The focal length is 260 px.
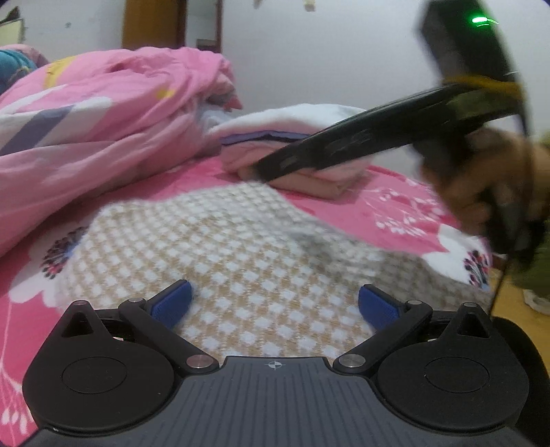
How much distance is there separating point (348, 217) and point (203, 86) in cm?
54.6

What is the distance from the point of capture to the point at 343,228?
1.129 ft

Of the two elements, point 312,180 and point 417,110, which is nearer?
point 417,110

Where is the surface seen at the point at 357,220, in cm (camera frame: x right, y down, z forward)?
(11.7, -1.6, 36.5)

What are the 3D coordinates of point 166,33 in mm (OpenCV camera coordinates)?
(-982, -1765, 1650)

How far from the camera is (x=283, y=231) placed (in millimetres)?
207

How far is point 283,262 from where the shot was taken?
172 millimetres

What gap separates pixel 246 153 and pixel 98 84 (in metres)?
0.323

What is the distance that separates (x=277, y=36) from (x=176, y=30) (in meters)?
1.257

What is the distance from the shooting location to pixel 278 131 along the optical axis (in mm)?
412

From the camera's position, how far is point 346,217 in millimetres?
374

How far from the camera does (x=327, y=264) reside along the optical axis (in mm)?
181

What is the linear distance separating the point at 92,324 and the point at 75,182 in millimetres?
324

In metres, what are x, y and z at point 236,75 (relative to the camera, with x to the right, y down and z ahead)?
(-0.280, -1.083, 1.555)

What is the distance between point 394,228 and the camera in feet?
1.098

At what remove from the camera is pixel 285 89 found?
4.528 feet

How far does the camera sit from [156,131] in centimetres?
43.6

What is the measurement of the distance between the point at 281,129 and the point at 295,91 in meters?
1.145

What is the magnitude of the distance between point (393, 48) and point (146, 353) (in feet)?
4.525

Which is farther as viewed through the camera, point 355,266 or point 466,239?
point 466,239

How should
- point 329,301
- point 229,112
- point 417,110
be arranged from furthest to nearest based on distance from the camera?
point 229,112 > point 329,301 > point 417,110

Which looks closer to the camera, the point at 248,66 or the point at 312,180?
the point at 312,180

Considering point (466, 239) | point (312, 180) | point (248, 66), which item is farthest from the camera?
point (248, 66)
